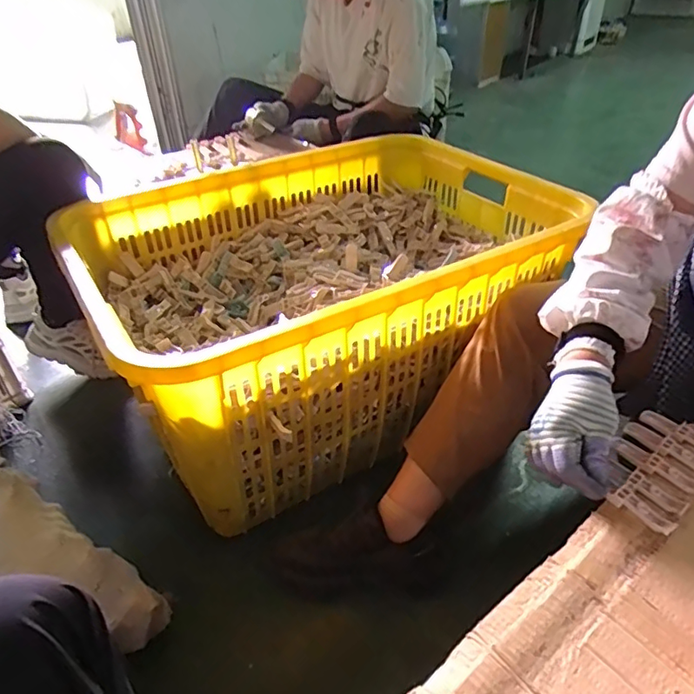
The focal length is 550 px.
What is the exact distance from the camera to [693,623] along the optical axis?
47.1cm

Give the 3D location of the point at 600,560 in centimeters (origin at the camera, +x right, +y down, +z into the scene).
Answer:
(24.3, 20.5, 52.1)

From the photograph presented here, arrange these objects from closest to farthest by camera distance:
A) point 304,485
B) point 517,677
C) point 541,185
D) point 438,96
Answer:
point 517,677 < point 304,485 < point 541,185 < point 438,96

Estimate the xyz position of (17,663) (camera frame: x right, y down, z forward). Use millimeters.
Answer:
(-203, 195, 338)

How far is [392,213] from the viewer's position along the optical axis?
4.141ft

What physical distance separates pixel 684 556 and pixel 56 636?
21.23 inches

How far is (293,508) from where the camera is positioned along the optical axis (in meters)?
0.91

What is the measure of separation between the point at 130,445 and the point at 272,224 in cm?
54.8

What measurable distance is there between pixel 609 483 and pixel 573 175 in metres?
2.09

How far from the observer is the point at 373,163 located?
1.30 meters

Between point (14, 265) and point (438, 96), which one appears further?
point (438, 96)

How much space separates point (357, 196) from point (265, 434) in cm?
71.6

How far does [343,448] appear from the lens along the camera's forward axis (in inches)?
34.83

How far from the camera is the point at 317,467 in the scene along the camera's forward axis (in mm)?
881

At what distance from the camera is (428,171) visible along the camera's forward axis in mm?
1274

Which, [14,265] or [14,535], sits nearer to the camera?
[14,535]

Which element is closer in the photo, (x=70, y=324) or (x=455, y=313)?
(x=455, y=313)

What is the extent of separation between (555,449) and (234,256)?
784 mm

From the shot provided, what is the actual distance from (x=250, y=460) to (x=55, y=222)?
1.774ft

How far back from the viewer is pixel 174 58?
6.907ft

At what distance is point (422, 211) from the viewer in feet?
4.11

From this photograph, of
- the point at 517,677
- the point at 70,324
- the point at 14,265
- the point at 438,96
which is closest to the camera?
the point at 517,677

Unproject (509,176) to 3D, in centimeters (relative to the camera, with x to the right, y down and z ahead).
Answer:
(32.4, -34.1, 109.0)
